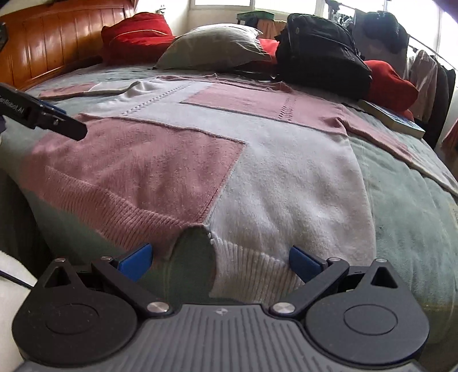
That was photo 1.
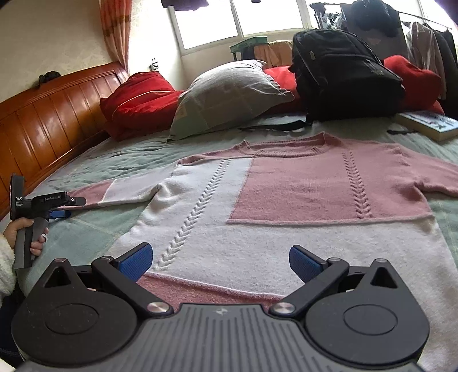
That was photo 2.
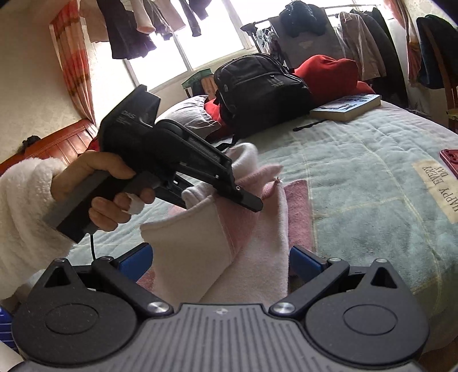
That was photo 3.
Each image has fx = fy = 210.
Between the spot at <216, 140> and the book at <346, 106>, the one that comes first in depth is the book at <346, 106>.
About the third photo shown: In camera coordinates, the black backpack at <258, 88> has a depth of 680 mm.
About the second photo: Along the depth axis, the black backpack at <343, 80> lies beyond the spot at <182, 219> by 132 mm.
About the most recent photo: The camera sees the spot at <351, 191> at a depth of 295 mm.
